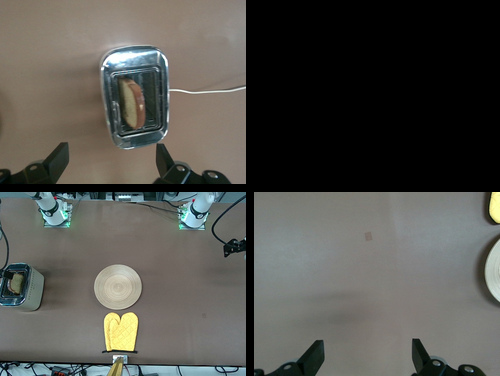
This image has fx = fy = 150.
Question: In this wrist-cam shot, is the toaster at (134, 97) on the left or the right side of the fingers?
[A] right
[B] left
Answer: A

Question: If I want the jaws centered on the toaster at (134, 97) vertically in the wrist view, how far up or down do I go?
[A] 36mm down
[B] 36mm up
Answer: B

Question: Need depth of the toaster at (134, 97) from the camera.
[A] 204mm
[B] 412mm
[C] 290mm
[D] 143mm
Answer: C

